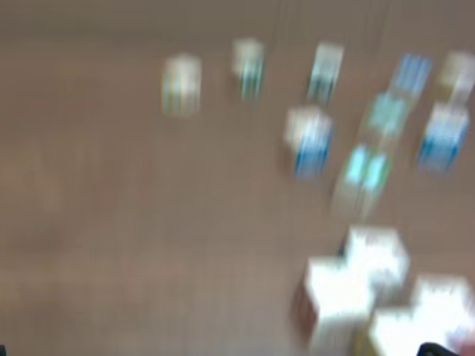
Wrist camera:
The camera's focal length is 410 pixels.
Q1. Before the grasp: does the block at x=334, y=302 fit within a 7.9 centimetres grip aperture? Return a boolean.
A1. true

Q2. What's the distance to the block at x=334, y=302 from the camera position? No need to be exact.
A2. 22 centimetres

